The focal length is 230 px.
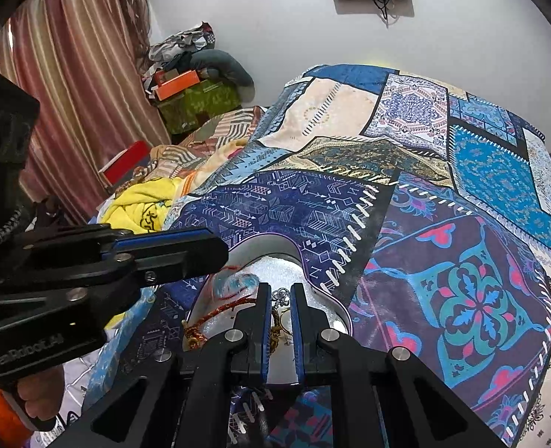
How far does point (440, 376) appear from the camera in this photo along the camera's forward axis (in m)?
0.092

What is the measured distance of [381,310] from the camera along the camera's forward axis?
13.0 cm

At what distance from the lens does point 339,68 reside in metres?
0.511

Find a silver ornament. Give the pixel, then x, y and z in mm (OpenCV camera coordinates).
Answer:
(281, 296), at (4, 45, 138)

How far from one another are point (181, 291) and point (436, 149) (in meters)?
0.441

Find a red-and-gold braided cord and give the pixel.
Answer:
(217, 312)

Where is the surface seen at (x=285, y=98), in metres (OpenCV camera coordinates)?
(0.023, -0.298, 0.488)

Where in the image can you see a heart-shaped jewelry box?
(321, 308)

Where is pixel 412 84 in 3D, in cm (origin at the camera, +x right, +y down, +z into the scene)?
(35.2, -36.7, 43.7)

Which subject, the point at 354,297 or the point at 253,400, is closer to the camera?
the point at 253,400

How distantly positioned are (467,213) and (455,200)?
23 mm

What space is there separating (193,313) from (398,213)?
0.165 metres

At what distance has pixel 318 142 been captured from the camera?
364mm

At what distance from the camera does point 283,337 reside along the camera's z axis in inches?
4.77

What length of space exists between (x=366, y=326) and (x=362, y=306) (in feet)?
0.047

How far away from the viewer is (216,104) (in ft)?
4.558

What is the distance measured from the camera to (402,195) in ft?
0.575

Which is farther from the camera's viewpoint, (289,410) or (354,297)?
(354,297)

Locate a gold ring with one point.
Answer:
(284, 323)

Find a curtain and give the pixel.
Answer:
[61,100]

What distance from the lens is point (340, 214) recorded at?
17.8 cm

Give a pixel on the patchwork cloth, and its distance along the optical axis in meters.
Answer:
(470, 249), 0.129 meters
